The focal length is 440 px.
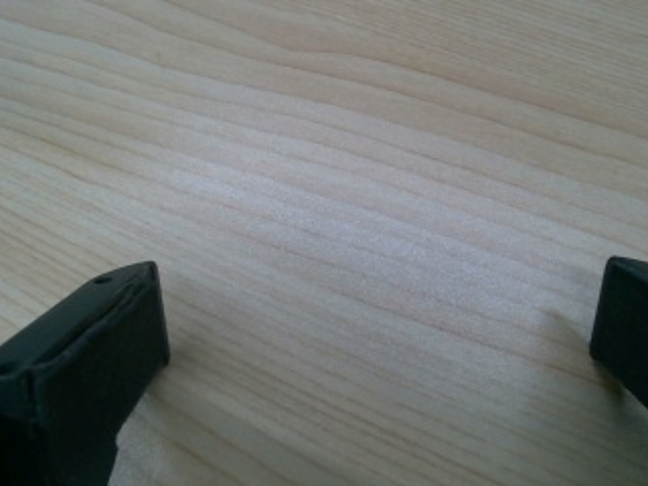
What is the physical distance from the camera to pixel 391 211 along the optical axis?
0.373 feet

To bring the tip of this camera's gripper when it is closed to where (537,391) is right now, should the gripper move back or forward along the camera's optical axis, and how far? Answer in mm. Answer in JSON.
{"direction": "back", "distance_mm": 19}

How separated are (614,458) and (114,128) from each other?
0.487ft

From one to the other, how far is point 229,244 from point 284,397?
40 mm

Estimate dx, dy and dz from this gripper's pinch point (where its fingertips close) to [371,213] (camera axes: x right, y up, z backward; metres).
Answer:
(-0.001, 0.014, -0.002)

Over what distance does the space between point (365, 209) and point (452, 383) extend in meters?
0.047

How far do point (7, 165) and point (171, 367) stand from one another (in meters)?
0.078

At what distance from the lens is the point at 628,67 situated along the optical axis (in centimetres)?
13.4

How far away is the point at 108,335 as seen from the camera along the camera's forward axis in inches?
2.58

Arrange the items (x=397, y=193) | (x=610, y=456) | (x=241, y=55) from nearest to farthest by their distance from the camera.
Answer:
(x=610, y=456)
(x=397, y=193)
(x=241, y=55)

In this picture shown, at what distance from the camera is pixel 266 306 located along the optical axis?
103 mm

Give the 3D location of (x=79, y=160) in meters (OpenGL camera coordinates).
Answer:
(-0.068, 0.023, -0.124)

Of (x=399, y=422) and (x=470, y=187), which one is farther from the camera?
(x=470, y=187)

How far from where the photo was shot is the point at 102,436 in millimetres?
65

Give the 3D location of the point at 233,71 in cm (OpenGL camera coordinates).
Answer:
(-2.8, 5.3, -13.8)

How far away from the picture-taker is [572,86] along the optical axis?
0.431 feet

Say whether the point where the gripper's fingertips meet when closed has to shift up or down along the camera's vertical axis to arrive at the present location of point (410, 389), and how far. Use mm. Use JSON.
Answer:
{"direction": "down", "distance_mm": 25}

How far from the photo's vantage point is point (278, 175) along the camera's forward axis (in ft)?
0.393

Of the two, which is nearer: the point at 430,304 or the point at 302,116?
the point at 430,304

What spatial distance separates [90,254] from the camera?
4.38 inches

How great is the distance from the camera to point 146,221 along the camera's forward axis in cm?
11.5

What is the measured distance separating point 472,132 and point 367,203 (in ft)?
0.128

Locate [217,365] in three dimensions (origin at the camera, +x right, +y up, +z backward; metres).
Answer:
(-0.023, -0.027, -0.098)

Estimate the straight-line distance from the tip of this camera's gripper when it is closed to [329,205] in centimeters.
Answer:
2.0

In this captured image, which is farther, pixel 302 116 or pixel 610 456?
pixel 302 116

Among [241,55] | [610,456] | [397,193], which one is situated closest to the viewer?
[610,456]

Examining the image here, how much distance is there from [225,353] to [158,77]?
0.295 feet
